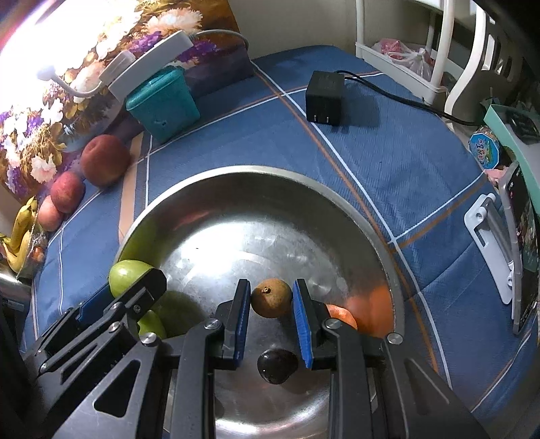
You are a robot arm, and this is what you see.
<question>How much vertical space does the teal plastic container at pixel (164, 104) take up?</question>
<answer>I'd say 7.9 cm.</answer>
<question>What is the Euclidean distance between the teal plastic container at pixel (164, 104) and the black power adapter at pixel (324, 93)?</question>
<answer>Roughly 17.9 cm in a straight line.</answer>
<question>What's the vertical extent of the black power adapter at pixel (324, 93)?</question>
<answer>Its top is 3.8 cm up.</answer>
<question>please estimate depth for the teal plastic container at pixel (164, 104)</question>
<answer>18.7 cm from the camera.</answer>
